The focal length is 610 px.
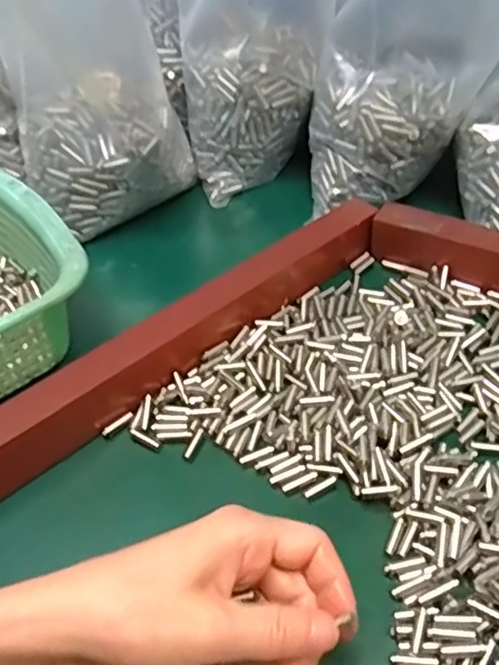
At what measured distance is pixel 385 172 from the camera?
0.484 m

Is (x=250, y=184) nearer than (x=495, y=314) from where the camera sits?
No

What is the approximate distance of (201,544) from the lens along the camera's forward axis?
0.234 m

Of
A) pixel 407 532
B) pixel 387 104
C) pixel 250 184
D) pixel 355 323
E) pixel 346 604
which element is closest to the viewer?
pixel 346 604

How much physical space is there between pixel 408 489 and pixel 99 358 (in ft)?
0.621

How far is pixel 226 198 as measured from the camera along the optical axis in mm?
545

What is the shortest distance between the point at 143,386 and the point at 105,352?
32mm

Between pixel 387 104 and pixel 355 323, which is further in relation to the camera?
pixel 387 104

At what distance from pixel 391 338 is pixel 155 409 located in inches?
6.14

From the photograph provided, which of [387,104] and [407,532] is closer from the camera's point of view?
[407,532]

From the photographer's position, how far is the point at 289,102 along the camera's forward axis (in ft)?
1.654

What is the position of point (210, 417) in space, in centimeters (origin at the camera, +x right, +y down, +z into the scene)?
(-2.3, 5.2, 36.6)

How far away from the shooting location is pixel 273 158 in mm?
541

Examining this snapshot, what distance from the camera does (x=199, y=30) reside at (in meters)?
0.510

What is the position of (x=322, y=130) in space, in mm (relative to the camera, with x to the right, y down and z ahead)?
(59, -160, 495)

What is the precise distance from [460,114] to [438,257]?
0.348ft

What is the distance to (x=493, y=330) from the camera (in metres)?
0.398

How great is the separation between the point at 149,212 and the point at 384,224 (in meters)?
0.202

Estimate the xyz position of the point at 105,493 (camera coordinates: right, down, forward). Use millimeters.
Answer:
(-83, 93, 354)

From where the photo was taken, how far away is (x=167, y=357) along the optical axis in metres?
0.380

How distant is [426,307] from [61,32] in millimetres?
337

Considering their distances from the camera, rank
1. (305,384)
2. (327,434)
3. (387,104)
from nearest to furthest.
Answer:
(327,434)
(305,384)
(387,104)

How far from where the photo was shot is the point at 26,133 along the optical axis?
1.613 ft
